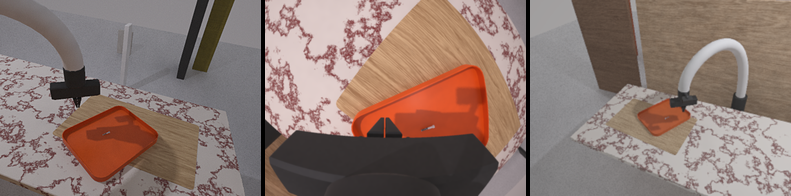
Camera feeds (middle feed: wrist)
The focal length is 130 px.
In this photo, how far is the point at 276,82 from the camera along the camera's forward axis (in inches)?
7.89

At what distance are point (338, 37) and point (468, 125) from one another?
0.321m

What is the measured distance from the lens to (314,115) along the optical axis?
0.232 metres

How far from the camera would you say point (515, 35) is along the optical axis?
216 mm

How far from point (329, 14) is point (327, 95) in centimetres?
15.2

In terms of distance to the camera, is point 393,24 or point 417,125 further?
point 417,125

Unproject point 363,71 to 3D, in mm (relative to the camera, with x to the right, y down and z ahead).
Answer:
(-54, -44, 215)

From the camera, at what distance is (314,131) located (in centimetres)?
24.3

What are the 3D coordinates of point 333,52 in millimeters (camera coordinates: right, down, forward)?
(-106, -80, 201)

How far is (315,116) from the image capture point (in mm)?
233

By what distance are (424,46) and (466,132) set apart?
0.700ft

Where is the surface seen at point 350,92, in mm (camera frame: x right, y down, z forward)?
(-79, -10, 223)

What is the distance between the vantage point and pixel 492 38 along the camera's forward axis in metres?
0.216

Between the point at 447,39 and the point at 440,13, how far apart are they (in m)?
0.048

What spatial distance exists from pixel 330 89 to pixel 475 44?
29.7cm

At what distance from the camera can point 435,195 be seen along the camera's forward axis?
42mm

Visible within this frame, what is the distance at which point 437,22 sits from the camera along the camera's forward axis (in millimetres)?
200

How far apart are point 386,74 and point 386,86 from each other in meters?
0.020

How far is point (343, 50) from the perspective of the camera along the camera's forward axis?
20.2 centimetres

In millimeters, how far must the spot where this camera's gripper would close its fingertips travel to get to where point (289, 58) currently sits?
230

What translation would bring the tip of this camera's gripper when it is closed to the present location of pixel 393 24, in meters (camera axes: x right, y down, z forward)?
(0.011, -0.152, 0.055)

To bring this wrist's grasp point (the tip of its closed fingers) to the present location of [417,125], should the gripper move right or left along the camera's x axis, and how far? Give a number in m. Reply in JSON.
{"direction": "right", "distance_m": 0.054}
